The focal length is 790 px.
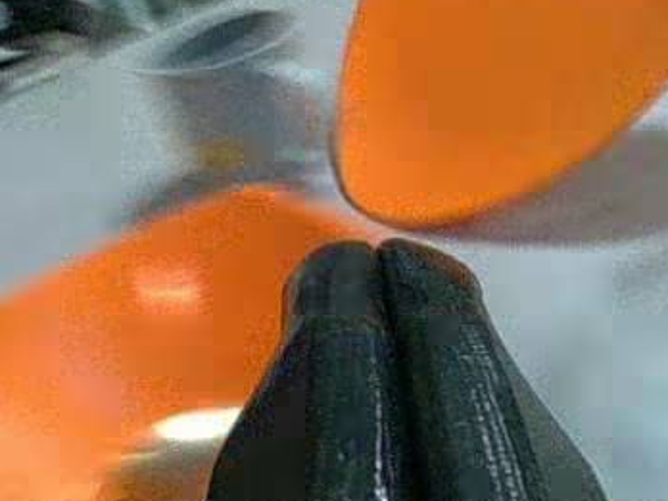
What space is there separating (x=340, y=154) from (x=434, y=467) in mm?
330

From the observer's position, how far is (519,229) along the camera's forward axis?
313 mm

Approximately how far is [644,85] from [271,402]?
279 mm

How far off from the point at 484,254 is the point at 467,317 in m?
0.233

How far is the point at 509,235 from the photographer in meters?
0.312

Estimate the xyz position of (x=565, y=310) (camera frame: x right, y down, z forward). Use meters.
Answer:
(0.080, 0.020, 0.276)

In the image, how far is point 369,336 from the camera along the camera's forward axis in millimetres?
74

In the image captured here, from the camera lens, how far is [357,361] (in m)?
0.070

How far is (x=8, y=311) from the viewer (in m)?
0.284

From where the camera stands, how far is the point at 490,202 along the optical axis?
0.323m

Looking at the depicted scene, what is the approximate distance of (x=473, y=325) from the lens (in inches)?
3.04

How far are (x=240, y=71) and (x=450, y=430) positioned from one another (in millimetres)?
327

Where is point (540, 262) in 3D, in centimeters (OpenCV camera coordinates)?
(7.7, 0.4, 29.7)

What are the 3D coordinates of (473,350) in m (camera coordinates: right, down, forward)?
(0.013, 0.009, 0.072)

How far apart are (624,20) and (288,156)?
0.174 metres

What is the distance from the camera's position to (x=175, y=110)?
15.18 inches

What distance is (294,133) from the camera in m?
0.407
